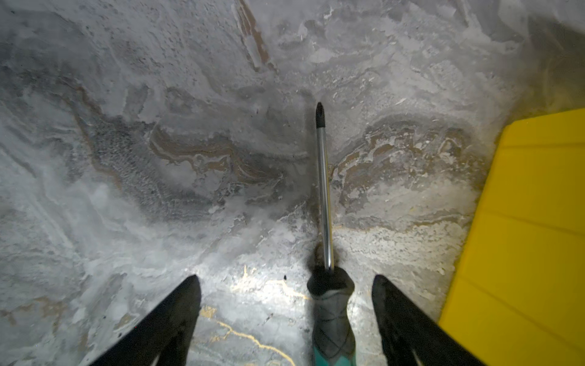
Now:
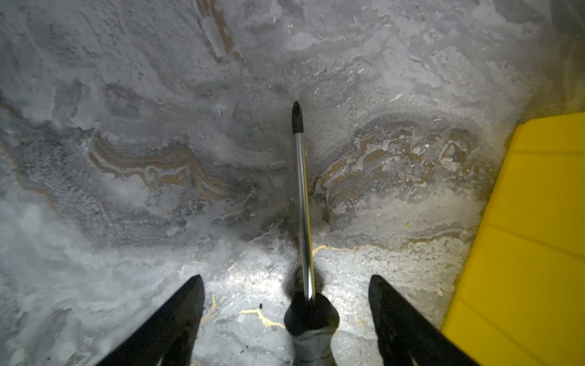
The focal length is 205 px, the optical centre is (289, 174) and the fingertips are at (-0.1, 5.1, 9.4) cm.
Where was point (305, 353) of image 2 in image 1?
[326, 312]
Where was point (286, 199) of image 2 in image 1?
[308, 184]
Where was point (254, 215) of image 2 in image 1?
[281, 197]
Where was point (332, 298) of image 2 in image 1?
[347, 271]
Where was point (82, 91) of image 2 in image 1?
[148, 93]
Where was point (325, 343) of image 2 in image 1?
[343, 305]
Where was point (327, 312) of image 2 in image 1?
[345, 278]
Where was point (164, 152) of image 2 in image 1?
[210, 143]
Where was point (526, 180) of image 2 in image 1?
[512, 170]
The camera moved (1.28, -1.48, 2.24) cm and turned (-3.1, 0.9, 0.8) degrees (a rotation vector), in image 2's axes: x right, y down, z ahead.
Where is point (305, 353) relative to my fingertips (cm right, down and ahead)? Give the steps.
Same point in image 1: (326, 312)
Lens distortion: small
Without the rotation = (326, 312) rotated by (3.1, -0.9, -0.8) degrees = (323, 296)
Shift in y = 296 - 353 = -57 px
Pixels from centre = 296 - 174 = 122 px
Depth = (focal length * move down - pixels from centre * move ahead) / shift = (205 * (-1.48) - 122 * 2.24) / (-57) = (-303.4 - 273.28) / (-57) = -576.68 / (-57) = 10.1 cm
Right of the camera ≈ 0.8 cm
Down from the camera ≈ 8.3 cm
From the fingertips = (right, down, depth) - fingertips = (0.8, 8.3, 10.1) - (-0.1, 5.1, 9.4) = (0.9, 3.2, 0.7) cm
Between the fingers? no
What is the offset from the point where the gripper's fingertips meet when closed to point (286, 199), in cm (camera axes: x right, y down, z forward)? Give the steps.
Same point in image 1: (308, 184)
Lens distortion: small
Without the rotation = (308, 184) rotated by (3.1, -0.9, -0.8) degrees = (305, 173)
Shift in y = 173 - 199 = -26 px
Pixels from centre = 173 - 174 = -1 px
Depth = (focal length * move down - pixels from centre * move ahead) / shift = (205 * (-1.48) - (-1) * 2.24) / (-26) = (-303.4 - (-2.24)) / (-26) = -301.16 / (-26) = 11.6 cm
Right of the camera = (x - centre x) * depth / focal length = (286 - 289) * 11.6 / 205 = -0.2 cm
Down from the camera = (y - centre y) * depth / focal length = (199 - 174) * 11.6 / 205 = 1.4 cm
From the fingertips = (right, down, depth) - fingertips = (-0.2, 1.4, 11.6) - (-0.1, 5.1, 9.4) = (-0.1, -3.7, 2.2) cm
Between the fingers? no
